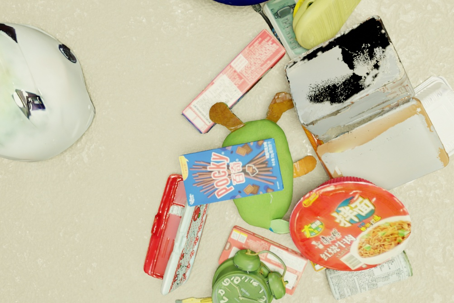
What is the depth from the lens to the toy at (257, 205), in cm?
72.9
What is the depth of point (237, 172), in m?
0.657
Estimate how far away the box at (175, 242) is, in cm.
74.2
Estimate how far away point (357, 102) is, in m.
0.604
